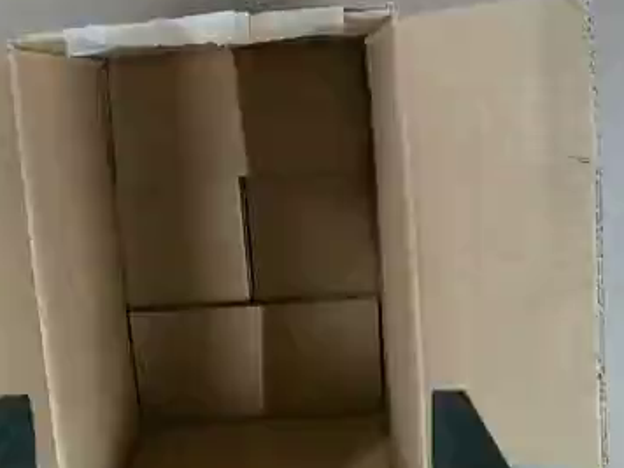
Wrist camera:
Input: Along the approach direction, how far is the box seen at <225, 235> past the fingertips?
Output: 0.443 metres
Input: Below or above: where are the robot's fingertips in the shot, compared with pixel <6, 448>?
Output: above
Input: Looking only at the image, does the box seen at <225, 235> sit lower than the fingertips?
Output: no
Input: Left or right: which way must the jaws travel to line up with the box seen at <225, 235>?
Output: left
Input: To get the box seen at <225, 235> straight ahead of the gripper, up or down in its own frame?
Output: down
